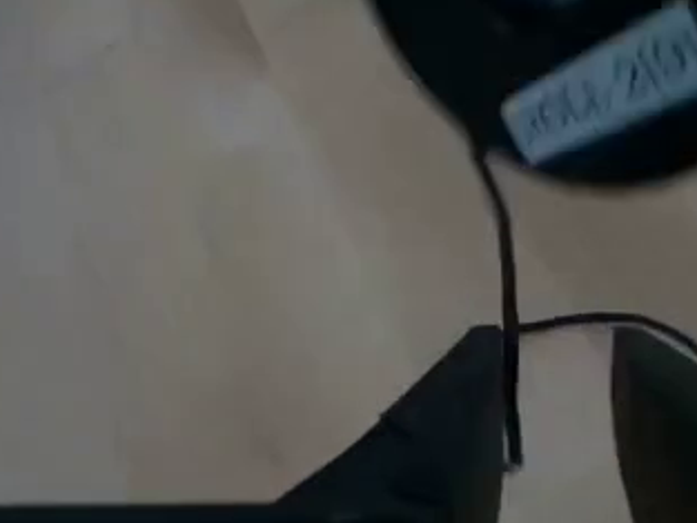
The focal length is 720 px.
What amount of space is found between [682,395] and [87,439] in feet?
0.62

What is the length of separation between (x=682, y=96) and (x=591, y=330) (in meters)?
0.12

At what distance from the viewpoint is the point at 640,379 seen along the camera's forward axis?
0.275ft

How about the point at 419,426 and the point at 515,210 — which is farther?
the point at 515,210

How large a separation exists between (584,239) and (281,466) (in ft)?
0.33

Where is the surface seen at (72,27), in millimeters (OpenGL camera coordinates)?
(-112, 97, -322)

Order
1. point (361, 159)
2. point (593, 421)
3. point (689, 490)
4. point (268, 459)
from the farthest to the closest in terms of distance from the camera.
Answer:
1. point (361, 159)
2. point (268, 459)
3. point (593, 421)
4. point (689, 490)

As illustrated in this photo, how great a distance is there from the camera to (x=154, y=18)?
0.30 meters

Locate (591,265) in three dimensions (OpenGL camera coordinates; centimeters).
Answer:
(6.5, -0.1, -18.7)

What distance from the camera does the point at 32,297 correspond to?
0.26 m

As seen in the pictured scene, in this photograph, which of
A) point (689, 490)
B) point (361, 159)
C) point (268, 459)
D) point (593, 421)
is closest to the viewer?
point (689, 490)

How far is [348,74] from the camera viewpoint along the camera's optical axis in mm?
252

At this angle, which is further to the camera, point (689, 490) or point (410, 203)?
point (410, 203)

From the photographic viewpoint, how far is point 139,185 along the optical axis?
0.870 ft

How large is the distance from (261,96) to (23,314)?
0.10m

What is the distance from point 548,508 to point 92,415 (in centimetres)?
13.6

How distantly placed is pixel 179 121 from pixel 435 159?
10.1 centimetres

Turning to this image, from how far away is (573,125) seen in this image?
0.264 feet

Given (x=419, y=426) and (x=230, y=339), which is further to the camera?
(x=230, y=339)

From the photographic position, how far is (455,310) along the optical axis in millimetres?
197

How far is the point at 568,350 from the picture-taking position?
179mm

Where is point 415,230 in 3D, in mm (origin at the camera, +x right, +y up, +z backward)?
(20, 9, -214)

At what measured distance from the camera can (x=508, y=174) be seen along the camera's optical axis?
0.21 m
